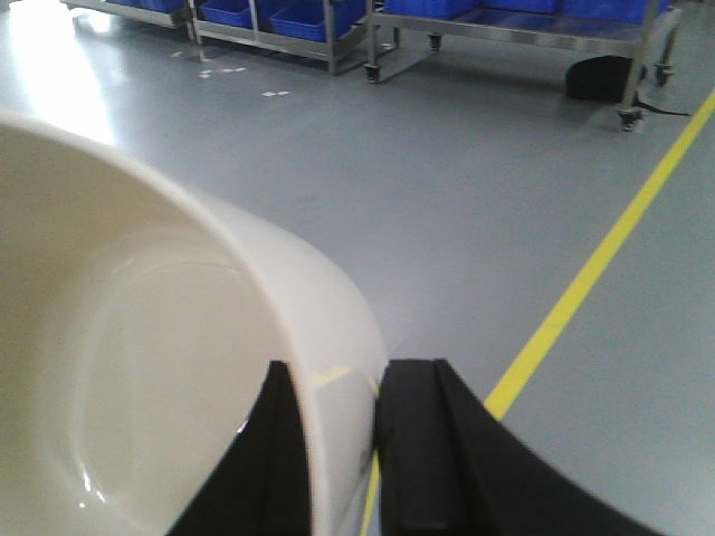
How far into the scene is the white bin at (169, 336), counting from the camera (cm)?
About 17.0 centimetres.
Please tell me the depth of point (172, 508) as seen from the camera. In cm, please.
Its depth is about 16.7 centimetres.
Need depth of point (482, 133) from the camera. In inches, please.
Roughly 97.6 inches from the viewpoint.
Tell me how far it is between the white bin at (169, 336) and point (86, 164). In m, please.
That's roughly 0.059 metres.
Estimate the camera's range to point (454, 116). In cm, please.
Around 265.2 centimetres.
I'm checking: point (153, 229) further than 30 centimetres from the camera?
no
